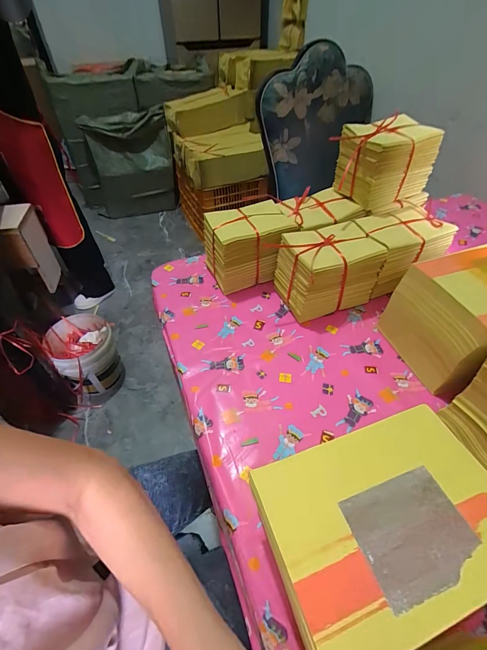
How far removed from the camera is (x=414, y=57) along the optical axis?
1069 millimetres

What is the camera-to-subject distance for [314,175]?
1326mm

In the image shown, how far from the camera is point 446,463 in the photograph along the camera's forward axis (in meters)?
0.328

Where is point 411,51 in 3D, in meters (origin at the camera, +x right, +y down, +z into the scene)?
(0.561, -0.910, 1.049)

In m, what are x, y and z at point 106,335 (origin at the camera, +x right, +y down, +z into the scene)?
(-0.551, 0.041, 1.270)

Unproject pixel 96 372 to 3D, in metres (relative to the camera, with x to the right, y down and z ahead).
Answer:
(-0.578, 0.188, 1.236)

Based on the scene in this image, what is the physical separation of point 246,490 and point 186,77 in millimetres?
2489

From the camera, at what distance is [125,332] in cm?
165.3

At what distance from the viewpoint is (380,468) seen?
0.327m

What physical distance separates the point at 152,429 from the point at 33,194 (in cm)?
121.1

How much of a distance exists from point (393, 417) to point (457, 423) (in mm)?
161

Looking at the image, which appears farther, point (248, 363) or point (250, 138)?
point (250, 138)

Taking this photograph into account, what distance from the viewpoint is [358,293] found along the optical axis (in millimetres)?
616

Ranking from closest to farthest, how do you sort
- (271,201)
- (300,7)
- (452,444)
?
(452,444), (271,201), (300,7)

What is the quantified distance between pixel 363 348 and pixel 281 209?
0.332m

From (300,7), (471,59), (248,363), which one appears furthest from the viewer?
(300,7)

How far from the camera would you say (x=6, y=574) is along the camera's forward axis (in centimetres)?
20.6

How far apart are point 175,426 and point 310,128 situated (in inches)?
50.32

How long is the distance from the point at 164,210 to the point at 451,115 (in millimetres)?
1808

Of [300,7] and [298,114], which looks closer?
[298,114]

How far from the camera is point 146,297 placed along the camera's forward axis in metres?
1.714

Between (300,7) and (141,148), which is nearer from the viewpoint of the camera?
(300,7)

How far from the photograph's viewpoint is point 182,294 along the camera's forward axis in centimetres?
68.0
